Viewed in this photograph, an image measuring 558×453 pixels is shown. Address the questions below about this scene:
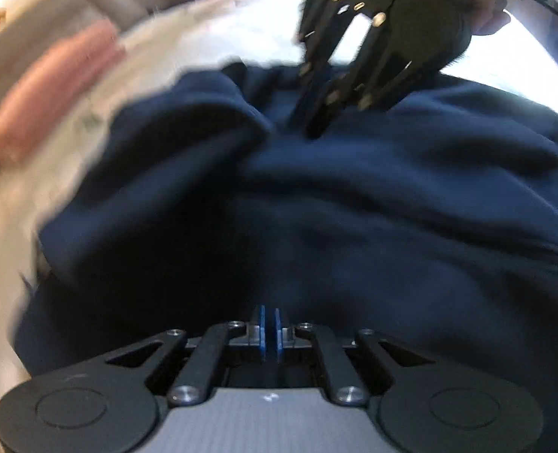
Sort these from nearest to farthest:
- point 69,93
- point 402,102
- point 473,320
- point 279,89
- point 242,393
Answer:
point 242,393 < point 473,320 < point 402,102 < point 279,89 < point 69,93

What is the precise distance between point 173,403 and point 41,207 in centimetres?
60.4

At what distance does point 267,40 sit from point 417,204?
0.479 metres

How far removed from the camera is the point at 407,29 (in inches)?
5.40

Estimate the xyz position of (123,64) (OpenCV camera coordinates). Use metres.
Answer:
(-0.553, -0.597, 0.786)

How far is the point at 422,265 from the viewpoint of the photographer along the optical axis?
0.195 m

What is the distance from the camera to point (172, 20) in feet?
3.346

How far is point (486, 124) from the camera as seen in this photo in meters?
0.229

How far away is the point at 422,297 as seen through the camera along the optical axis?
18.2 centimetres

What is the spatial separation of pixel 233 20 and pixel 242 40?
24.9 cm

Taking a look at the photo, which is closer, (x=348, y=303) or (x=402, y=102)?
(x=348, y=303)

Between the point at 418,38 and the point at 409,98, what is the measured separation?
160 millimetres

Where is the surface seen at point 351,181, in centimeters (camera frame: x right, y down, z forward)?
(6.5, -4.1, 24.8)

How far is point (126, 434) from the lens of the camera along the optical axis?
0.125 ft

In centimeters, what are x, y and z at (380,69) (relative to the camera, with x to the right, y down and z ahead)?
(7.2, -11.2, 16.9)

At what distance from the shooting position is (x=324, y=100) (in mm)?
231

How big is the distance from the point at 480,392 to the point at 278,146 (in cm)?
26.8

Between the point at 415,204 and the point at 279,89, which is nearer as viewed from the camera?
the point at 415,204

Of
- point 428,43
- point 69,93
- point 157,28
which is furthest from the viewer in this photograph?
point 157,28

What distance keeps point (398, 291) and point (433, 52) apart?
166 millimetres

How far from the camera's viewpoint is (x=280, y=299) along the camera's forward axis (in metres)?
0.205

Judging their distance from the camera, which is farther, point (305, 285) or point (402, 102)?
point (402, 102)

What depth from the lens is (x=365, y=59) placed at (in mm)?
174
